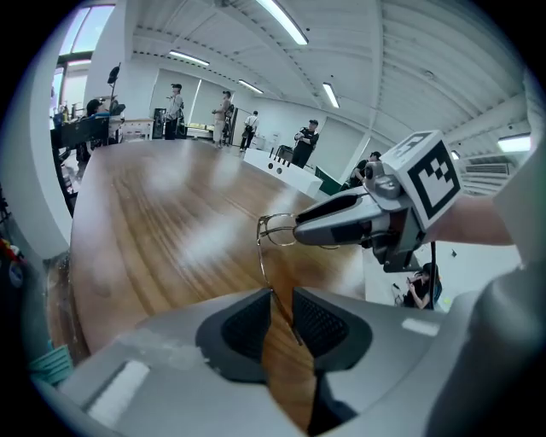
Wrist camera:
the spot at pixel x=349, y=304 vs the rims near x=275, y=229 nearer camera ... The spot at pixel x=349, y=304
camera-to-spot at pixel x=264, y=207 distance ... 28.9 cm
Distance (the spot at pixel x=385, y=185, the rims near x=275, y=229) ... 18.0 cm
the spot at pixel x=247, y=219 rearward offset from the spot at pixel x=385, y=185 ... 12.5 cm
foreground pick, the spot at pixel x=310, y=298 vs the spot at pixel x=360, y=194 ... The spot at pixel x=310, y=298
